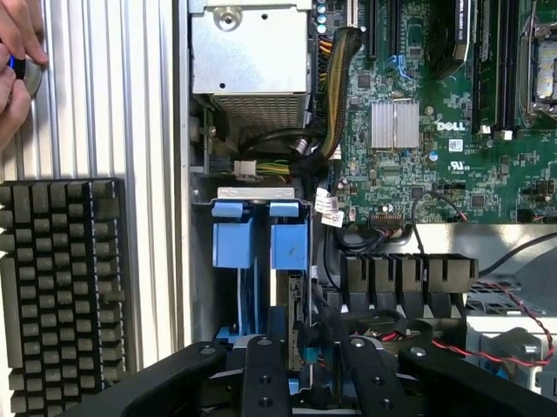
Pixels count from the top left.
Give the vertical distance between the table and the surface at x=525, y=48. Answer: 1.7 cm
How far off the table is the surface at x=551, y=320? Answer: 9.4 cm
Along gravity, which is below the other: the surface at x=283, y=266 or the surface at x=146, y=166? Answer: The surface at x=146, y=166
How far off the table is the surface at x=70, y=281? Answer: 3.7 cm
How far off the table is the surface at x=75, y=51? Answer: 0.0 cm
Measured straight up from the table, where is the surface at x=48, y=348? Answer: 3.3 cm
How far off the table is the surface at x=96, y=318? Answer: 2.9 cm
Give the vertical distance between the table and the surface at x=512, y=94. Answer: 2.3 cm
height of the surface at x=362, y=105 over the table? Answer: 1.6 cm
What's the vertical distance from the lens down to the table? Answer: 35.5 cm
